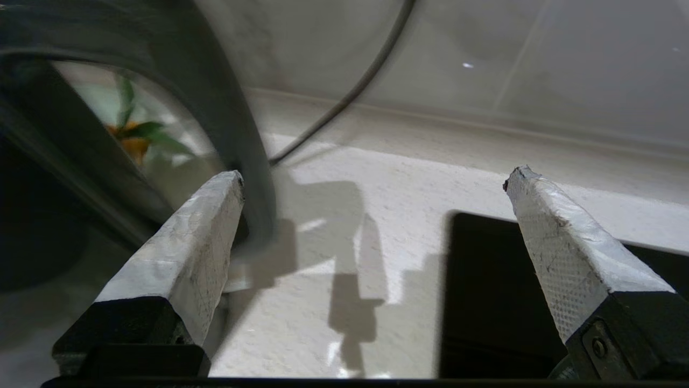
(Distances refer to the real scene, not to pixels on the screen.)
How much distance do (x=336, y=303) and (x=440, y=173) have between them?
0.165m

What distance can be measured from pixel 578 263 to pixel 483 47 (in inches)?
8.07

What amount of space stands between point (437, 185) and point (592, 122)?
13.7 cm

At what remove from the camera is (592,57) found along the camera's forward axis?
24.1 centimetres

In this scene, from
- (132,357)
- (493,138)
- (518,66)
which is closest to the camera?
(132,357)

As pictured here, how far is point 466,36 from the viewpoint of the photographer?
0.791 feet

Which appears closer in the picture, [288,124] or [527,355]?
[527,355]

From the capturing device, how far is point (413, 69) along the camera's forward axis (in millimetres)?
267

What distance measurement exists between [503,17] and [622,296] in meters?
0.212

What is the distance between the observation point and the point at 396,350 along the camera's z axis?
0.268 meters

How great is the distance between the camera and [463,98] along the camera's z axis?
282mm

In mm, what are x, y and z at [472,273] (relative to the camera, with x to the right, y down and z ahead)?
(110, 64, 301)

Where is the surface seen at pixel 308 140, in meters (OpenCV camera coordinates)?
(-0.036, -0.057, 0.344)

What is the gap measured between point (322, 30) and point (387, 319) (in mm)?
224

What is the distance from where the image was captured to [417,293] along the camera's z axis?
0.291 meters

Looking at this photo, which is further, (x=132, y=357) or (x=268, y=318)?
(x=268, y=318)

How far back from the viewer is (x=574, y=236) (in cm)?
9.0

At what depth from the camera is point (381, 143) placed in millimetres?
335

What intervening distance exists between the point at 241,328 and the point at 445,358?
15.9 cm

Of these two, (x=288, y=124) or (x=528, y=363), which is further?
(x=288, y=124)

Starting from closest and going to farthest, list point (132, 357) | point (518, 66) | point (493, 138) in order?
point (132, 357)
point (518, 66)
point (493, 138)

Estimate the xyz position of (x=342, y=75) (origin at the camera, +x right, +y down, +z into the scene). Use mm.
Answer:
(-3, -98, 278)

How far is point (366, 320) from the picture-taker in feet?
0.917
